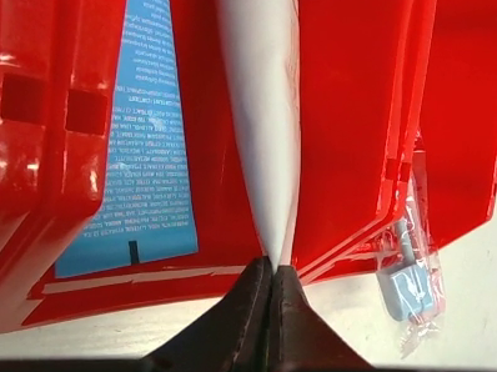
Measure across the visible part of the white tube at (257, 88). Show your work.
Physical size ≈ 2.0 cm
Edge pixels: (229, 90), (297, 87)
Size in the image = √((297 − 229)² + (90 − 87)²) = 68 px
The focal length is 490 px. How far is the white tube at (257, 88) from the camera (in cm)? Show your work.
Depth = focal length × physical size ÷ size in the image = 490 × 2.0 ÷ 68 = 14.4 cm
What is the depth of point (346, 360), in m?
0.078
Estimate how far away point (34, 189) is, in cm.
7.3
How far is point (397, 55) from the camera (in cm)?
16.2
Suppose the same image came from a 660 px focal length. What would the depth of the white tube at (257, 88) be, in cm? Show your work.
Depth = focal length × physical size ÷ size in the image = 660 × 2.0 ÷ 68 = 19.4 cm
